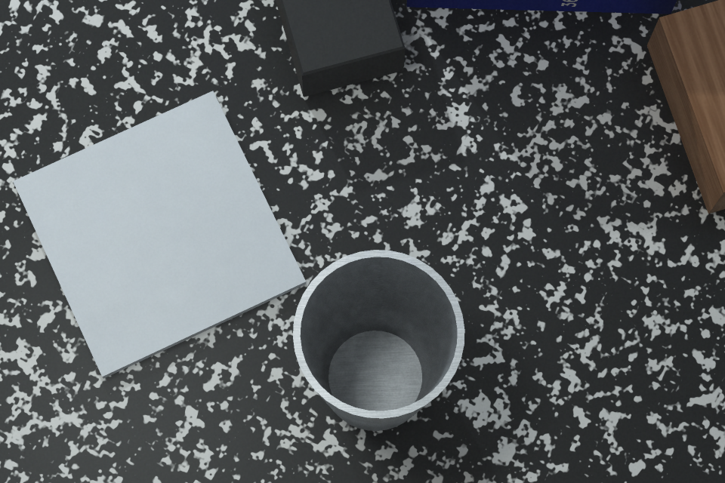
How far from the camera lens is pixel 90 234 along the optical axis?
891 millimetres

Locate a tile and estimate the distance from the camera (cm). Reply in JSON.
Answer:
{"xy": [158, 234], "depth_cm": 89.1}

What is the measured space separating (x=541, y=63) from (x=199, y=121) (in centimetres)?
16.6

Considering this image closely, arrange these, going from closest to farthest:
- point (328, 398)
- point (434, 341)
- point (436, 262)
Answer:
1. point (328, 398)
2. point (434, 341)
3. point (436, 262)

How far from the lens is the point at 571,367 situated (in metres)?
0.883

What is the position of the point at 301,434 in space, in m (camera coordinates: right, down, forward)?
(-0.028, 0.088, 0.874)

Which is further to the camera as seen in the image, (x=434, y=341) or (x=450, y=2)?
(x=450, y=2)

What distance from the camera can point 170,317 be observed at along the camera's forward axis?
2.893ft

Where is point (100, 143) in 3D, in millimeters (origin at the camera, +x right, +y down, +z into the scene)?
(-123, -46, 902)

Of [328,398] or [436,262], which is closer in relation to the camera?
[328,398]

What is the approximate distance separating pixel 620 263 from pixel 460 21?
0.140 metres

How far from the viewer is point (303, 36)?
88.6 cm

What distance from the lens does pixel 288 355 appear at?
2.897 feet

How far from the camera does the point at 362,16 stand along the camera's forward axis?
88.8cm

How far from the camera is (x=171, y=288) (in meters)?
0.885

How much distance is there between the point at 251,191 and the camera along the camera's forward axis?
2.942 ft

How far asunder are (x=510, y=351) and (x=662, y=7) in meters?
0.182

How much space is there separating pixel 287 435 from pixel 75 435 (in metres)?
0.096
